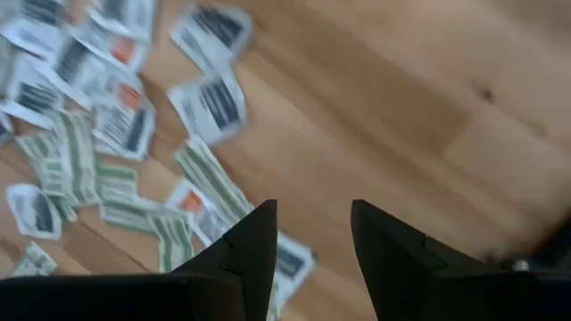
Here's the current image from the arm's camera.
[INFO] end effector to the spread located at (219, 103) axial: 122 mm
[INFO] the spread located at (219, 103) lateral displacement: 65 mm left
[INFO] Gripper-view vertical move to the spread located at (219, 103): up
